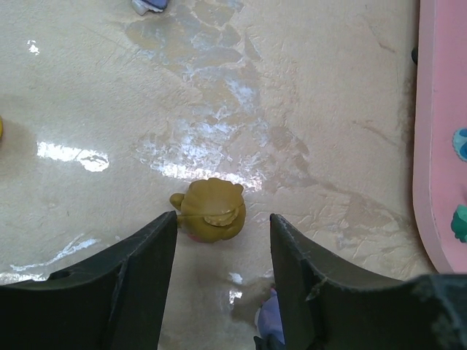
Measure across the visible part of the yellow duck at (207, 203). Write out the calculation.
Real size ≈ 3.4 cm
Endpoints: (204, 180), (214, 241)
Size in pixels = √((214 − 204)² + (241 − 180)²) = 62 px
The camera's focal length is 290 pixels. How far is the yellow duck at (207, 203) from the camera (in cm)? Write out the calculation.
Depth = focal length × real size / size in pixels = 290 × 3.4 / 62 = 15.9 cm
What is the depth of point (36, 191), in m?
0.17
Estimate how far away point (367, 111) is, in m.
0.23
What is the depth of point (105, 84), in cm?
18.6
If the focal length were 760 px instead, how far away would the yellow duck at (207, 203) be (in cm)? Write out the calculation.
Depth = focal length × real size / size in pixels = 760 × 3.4 / 62 = 41.7 cm
